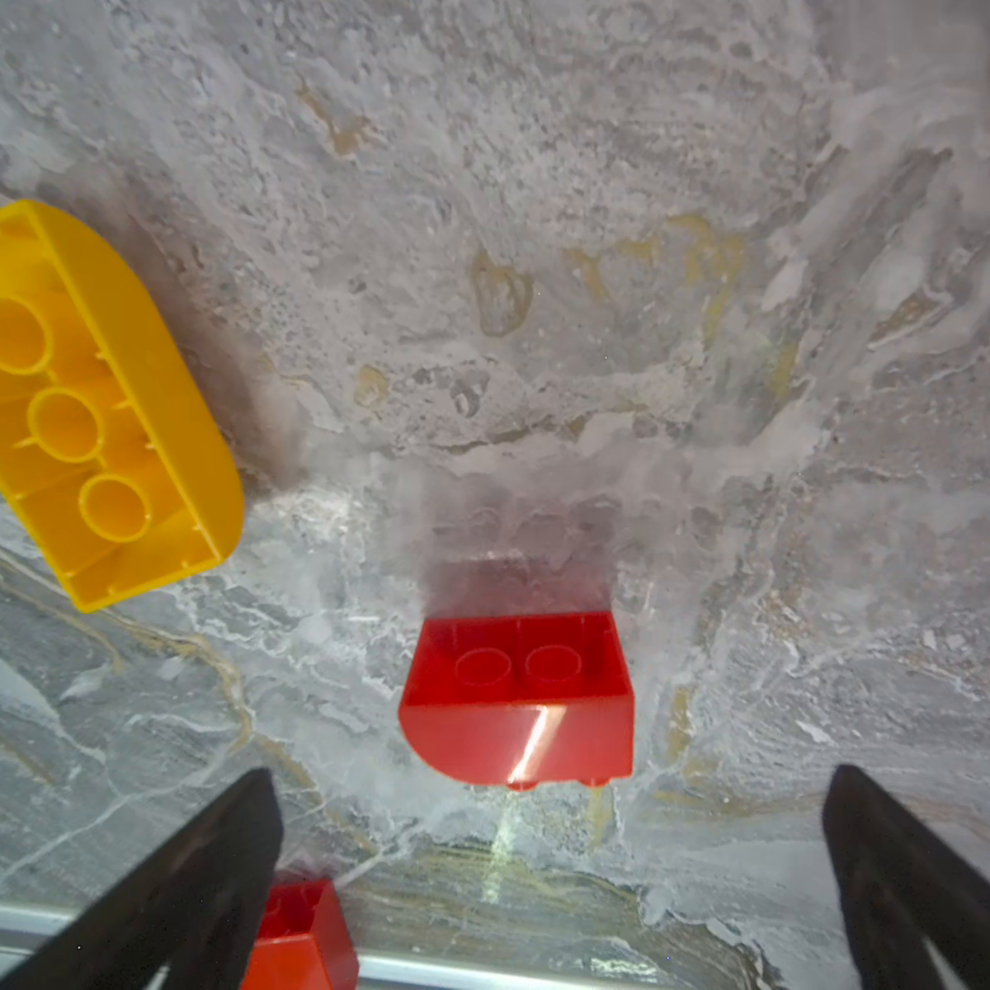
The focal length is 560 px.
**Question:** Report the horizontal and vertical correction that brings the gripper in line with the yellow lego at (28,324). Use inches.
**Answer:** left 3.6 and up 2.7

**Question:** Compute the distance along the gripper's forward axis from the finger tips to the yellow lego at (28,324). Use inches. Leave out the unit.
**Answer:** 1.5

